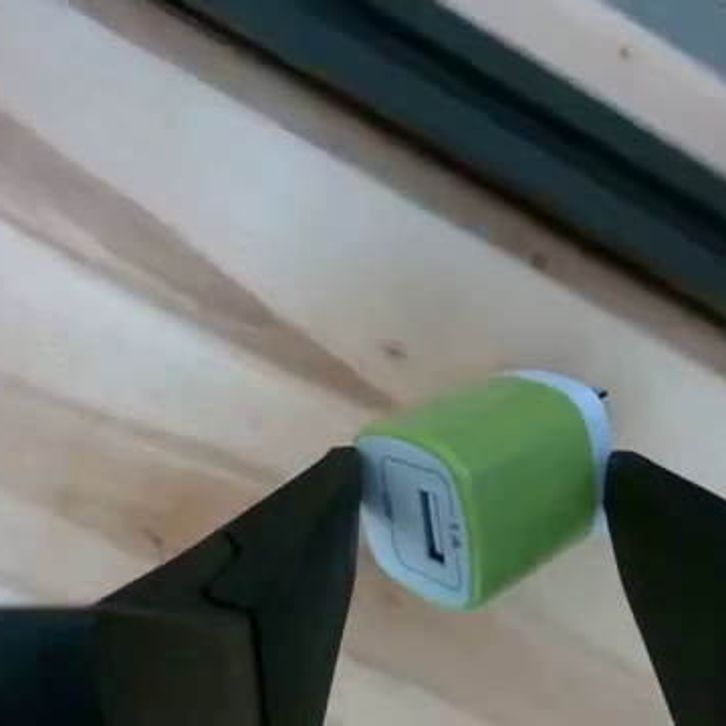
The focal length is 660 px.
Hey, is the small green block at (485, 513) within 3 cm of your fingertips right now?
Yep.
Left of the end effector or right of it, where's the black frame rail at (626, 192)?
right
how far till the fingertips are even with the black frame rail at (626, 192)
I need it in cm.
Roughly 2.2 cm ahead of the tips.
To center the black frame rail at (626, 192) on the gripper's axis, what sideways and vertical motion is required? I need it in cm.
It's 2.4 cm to the right and 4.4 cm up.
